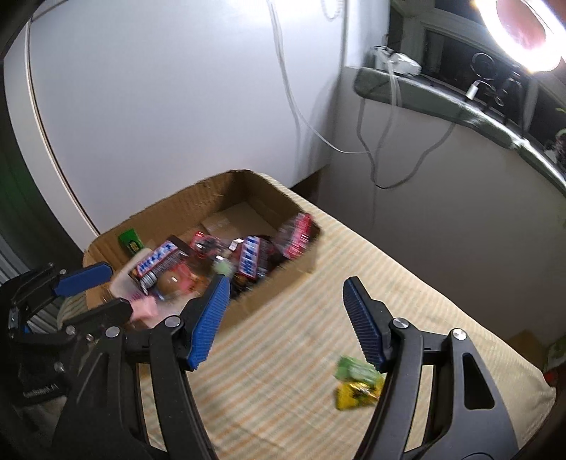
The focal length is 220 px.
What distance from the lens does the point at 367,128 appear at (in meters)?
0.51

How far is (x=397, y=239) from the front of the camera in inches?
24.30

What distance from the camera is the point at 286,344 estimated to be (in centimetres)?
19.9

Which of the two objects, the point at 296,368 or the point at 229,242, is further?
the point at 229,242

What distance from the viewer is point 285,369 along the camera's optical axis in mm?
180

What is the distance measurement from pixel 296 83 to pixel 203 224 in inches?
13.53

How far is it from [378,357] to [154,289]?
0.20 metres

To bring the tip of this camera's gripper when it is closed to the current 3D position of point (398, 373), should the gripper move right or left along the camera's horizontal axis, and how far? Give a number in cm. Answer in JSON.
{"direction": "right", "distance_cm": 3.3}

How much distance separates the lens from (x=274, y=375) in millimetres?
175

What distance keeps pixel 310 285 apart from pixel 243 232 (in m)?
0.12

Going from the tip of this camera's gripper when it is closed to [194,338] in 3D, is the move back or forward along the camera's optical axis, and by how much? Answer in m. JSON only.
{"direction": "back", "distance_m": 0.060}

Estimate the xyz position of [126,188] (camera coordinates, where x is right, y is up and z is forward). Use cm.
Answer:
(-23.5, 5.3, 26.0)

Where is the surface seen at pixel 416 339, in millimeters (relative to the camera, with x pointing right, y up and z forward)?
(48, -42, 61)

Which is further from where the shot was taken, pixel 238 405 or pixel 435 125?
pixel 435 125

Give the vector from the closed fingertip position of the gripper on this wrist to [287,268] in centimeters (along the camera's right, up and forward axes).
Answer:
(0.2, -0.4, 6.6)

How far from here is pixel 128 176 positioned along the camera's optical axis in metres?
0.26

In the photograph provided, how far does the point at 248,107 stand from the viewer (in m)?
0.35

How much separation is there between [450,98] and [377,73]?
18.6 cm

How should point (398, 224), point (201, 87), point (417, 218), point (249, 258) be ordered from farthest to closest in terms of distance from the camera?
point (398, 224)
point (417, 218)
point (201, 87)
point (249, 258)

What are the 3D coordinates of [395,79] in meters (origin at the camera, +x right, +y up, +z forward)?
(0.258, 0.334, 0.374)

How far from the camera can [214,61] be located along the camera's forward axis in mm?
251

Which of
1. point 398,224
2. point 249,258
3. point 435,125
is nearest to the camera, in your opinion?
point 249,258

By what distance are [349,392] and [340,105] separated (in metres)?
0.62

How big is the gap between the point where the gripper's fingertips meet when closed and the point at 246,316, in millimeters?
113

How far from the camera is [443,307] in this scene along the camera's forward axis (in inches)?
8.36

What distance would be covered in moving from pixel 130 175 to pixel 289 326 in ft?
0.97

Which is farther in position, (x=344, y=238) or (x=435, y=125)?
(x=435, y=125)
